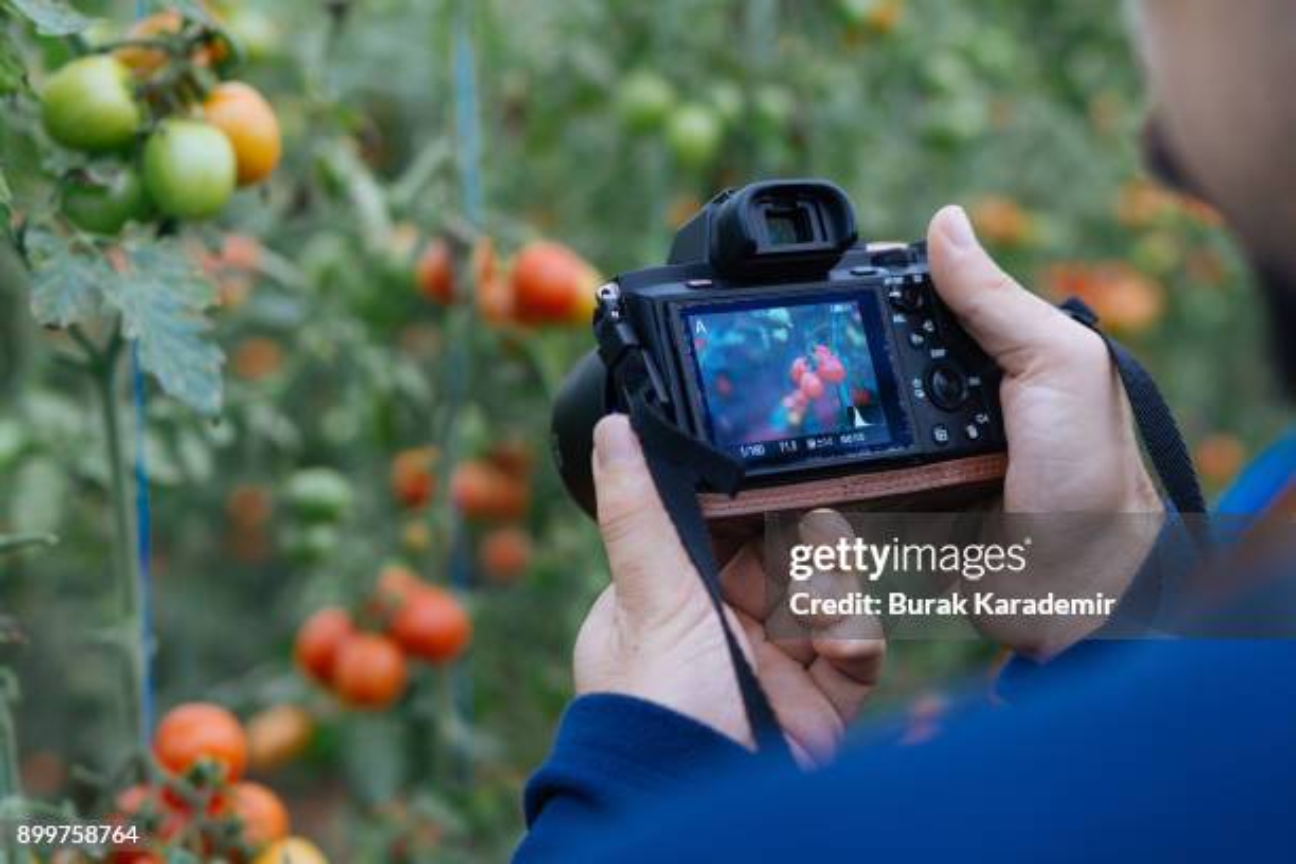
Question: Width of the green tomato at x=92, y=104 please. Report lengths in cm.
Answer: I'd say 5.1 cm.

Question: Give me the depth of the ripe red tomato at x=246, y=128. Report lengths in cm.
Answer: Approximately 133.0 cm.

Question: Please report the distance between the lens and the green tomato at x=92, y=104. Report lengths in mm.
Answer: 1236 mm.

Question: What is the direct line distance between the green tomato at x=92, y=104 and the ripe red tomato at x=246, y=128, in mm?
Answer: I get 113 mm.

